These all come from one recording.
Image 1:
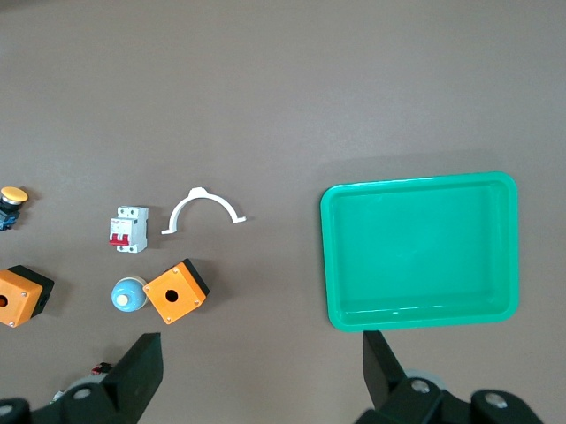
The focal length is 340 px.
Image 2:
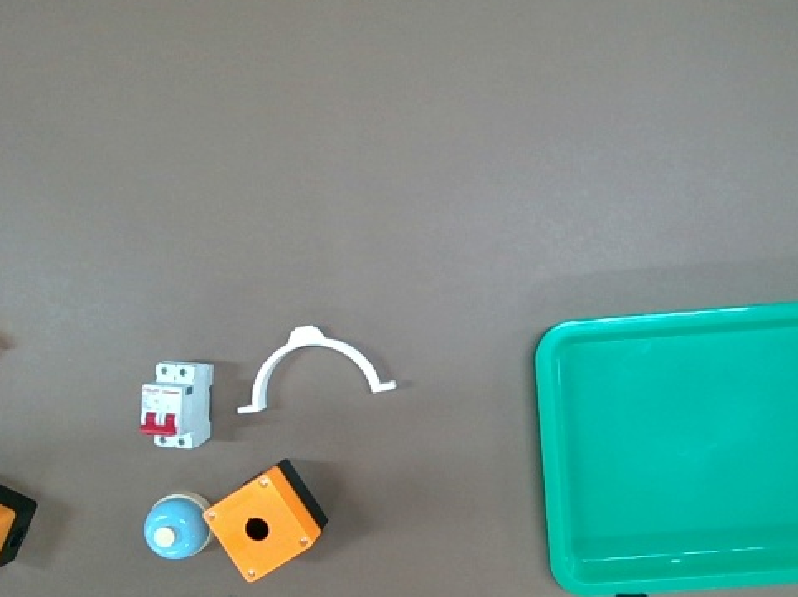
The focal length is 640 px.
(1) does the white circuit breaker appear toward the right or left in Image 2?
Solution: left
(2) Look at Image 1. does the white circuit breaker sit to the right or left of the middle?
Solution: left
